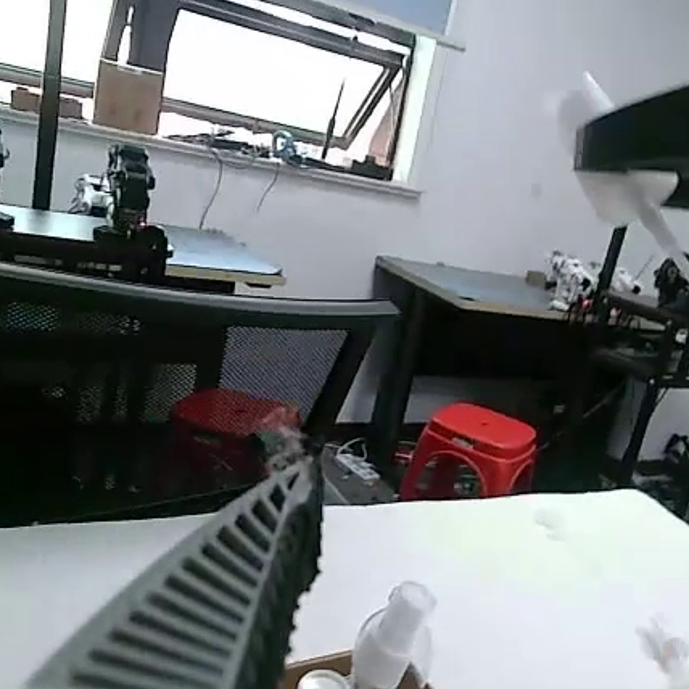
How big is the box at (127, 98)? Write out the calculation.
True span ~ 16.1 cm
Endpoints: (122, 129), (134, 66)
Span in pixels = sqrt((134 - 122)**2 + (129 - 66)**2) = 64 px
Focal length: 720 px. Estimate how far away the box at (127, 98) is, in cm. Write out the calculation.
Distance from the camera = focal length * true span / span in pixels = 720 * 16.1 / 64 = 181.1 cm
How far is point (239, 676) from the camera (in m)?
0.084
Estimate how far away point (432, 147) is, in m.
2.343
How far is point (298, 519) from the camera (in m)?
0.110
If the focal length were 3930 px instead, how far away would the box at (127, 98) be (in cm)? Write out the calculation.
Distance from the camera = focal length * true span / span in pixels = 3930 * 16.1 / 64 = 988.6 cm
